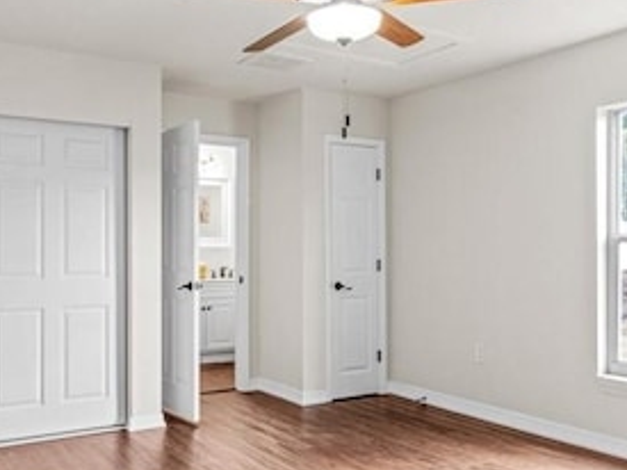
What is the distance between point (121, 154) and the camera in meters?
4.93

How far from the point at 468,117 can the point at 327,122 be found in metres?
1.14

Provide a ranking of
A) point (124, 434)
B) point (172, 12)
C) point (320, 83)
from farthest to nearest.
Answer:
1. point (320, 83)
2. point (124, 434)
3. point (172, 12)

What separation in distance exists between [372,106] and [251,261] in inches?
66.2

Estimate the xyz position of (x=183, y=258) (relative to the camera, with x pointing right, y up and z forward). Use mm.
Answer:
(-938, -186, 5205)

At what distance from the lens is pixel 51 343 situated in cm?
461

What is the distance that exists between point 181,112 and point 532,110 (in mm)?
2743

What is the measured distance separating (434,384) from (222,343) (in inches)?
117

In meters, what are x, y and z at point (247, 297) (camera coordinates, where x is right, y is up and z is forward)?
(-0.58, -0.57, 6.31)

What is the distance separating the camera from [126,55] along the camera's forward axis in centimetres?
475

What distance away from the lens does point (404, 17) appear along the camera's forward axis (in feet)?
13.4

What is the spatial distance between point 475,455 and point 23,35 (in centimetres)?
362

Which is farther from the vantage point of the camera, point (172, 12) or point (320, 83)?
point (320, 83)

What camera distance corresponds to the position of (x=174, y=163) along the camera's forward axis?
17.6 ft

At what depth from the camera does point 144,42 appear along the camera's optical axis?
4.46 meters

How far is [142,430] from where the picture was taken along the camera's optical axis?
15.7ft

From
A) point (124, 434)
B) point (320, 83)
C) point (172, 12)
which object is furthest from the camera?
point (320, 83)

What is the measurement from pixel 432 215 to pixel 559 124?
1341mm

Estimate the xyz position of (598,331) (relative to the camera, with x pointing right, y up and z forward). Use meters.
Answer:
(1.73, -0.60, 4.32)

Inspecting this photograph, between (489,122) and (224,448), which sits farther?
(489,122)

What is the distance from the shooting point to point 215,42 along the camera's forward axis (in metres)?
4.48

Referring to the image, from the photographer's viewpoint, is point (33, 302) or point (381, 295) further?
point (381, 295)

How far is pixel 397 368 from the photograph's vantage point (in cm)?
602
